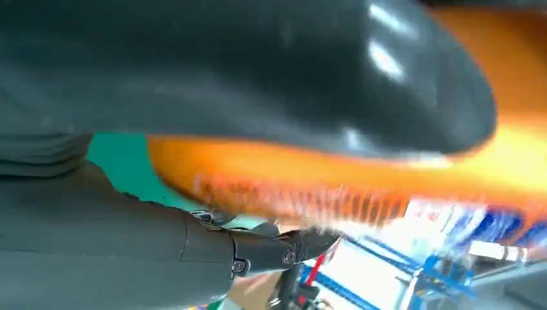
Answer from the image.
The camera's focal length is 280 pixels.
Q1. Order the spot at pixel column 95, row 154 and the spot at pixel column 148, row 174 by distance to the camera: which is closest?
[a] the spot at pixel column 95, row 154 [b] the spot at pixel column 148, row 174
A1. a

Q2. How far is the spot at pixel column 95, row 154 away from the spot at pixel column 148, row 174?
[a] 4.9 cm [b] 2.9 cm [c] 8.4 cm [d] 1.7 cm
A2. c

